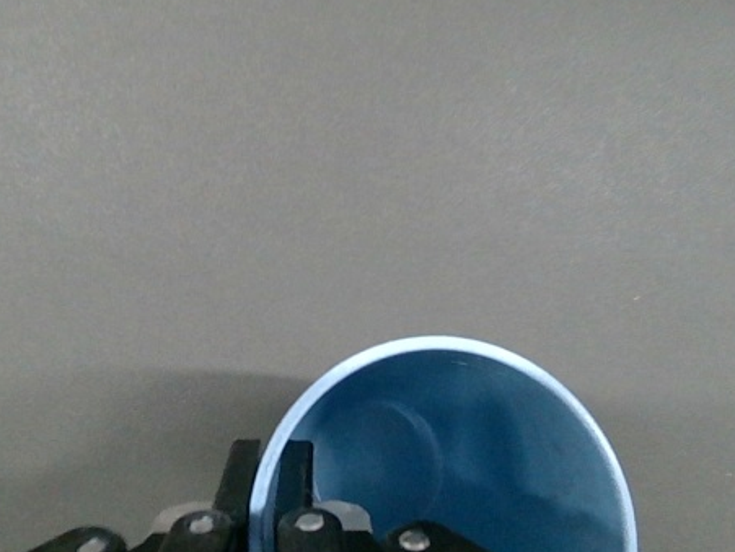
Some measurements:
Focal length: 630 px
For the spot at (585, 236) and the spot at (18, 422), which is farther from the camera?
spot at (585, 236)
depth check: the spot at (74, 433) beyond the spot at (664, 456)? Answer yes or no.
No.
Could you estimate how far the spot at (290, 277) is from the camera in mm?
238
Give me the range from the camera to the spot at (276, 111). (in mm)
237
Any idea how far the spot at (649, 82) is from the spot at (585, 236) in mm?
70
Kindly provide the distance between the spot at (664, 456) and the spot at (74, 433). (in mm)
233
